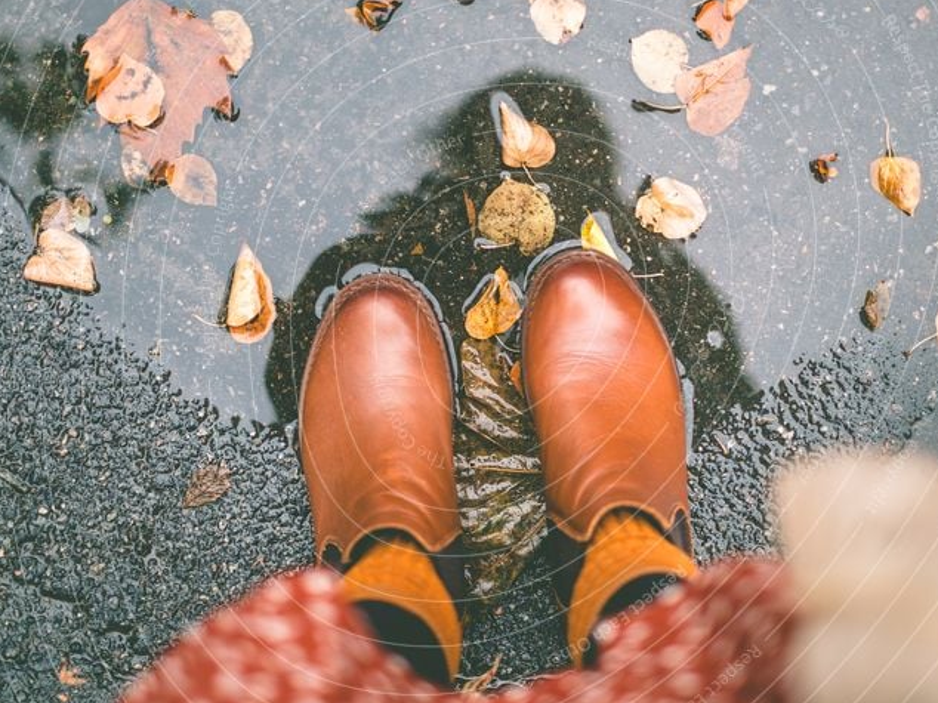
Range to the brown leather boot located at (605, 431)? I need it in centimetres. About 61.5 centimetres from the camera.
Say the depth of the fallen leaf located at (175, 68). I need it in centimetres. 61.2 centimetres from the camera.
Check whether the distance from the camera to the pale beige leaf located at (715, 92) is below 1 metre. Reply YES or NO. YES
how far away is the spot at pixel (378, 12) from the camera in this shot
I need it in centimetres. The spot at pixel (378, 12) sits about 62.4 centimetres away.
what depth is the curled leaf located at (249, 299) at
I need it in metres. The camera is 0.626 metres from the curled leaf located at (249, 299).
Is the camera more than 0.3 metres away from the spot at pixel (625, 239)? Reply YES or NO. YES
